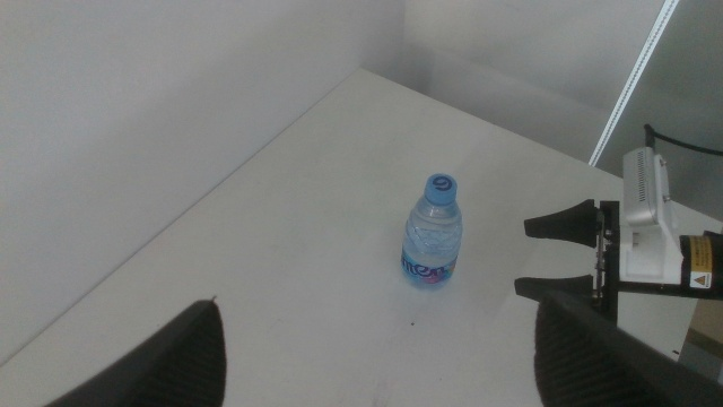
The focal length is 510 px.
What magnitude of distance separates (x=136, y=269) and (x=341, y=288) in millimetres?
265

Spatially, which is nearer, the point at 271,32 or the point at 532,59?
the point at 271,32

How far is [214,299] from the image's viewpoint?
625 millimetres

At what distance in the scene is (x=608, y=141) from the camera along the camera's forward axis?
36.65 inches

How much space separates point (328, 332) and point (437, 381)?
13.4 cm

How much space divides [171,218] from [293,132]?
23.8 centimetres

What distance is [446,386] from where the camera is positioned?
0.548m

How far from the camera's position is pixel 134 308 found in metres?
0.619

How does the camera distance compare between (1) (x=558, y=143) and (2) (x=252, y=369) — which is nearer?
(2) (x=252, y=369)

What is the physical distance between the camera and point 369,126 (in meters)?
0.816

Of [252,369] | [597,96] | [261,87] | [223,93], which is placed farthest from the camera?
[597,96]

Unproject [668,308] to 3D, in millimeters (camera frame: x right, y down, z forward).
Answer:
(352, 119, 601)

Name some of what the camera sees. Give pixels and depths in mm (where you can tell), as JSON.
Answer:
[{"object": "table", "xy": [282, 193], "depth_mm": 730}, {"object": "water bottle", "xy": [430, 231]}]

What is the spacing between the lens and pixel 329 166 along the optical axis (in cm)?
76.2

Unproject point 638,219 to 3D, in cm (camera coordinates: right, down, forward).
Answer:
(22.4, 1.1, 42.5)

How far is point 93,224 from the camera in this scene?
0.568 m

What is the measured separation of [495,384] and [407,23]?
70.2 centimetres

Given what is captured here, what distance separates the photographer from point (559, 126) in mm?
956
